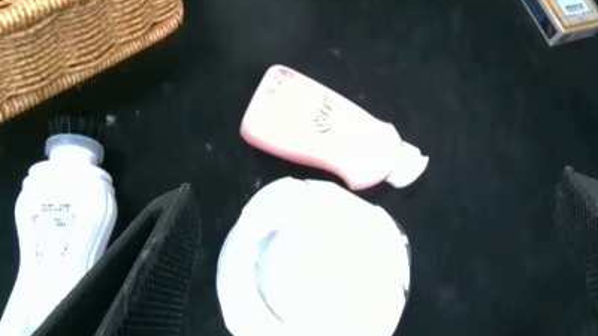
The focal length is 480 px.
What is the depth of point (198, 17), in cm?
32.0
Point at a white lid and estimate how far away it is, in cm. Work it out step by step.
Position in the image: (411, 162)
Opposite edges: (400, 187), (416, 148)
Span in the image = sqrt((416 - 400)^2 + (187 - 148)^2) = 42 px
Real span: about 2.7 cm
Distance = focal length * real span / span in the image = 480 * 2.7 / 42 = 30.9 cm
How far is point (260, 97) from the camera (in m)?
0.28
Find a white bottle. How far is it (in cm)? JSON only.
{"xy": [66, 206], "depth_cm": 21.7}
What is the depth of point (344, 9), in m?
0.36
